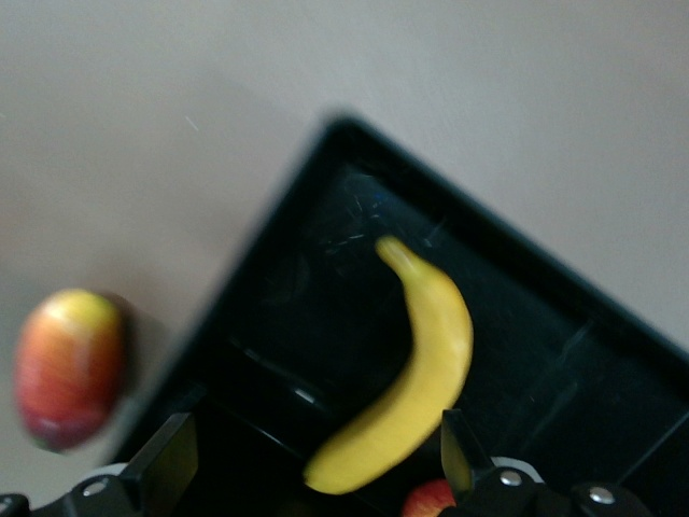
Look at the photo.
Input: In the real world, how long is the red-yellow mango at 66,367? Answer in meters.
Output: 0.115
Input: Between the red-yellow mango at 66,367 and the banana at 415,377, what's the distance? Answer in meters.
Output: 0.236
